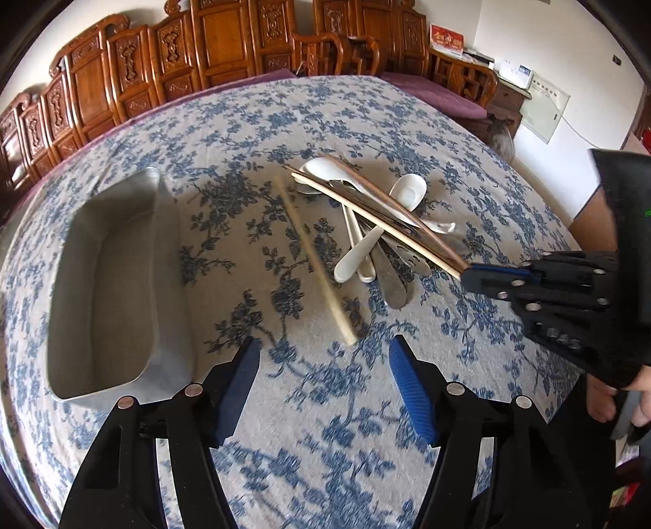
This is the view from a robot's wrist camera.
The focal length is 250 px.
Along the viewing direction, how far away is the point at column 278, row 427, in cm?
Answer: approximately 13.6cm
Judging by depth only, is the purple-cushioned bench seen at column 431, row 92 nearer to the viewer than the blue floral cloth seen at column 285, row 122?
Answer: no
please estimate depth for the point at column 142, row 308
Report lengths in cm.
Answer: approximately 17.1cm
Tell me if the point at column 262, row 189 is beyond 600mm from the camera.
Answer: no
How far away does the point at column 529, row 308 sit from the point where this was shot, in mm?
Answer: approximately 99mm
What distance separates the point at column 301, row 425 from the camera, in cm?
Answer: approximately 13.7cm
